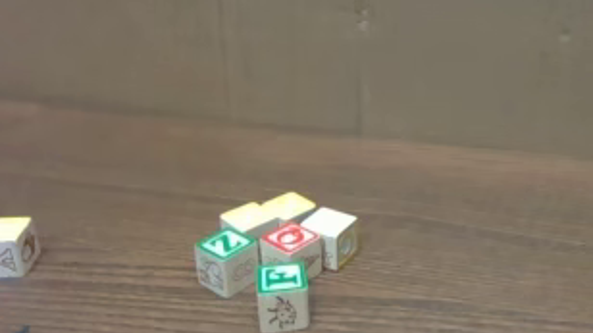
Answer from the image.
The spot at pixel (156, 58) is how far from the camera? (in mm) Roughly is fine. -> 702
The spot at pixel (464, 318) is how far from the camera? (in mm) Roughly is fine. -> 387
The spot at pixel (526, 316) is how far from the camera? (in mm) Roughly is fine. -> 383
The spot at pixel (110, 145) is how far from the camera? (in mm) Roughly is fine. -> 665
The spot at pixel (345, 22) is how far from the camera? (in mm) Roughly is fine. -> 606
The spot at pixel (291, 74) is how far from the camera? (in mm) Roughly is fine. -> 651
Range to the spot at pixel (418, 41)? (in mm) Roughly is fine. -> 587
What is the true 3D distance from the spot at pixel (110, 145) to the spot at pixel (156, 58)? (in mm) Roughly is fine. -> 108
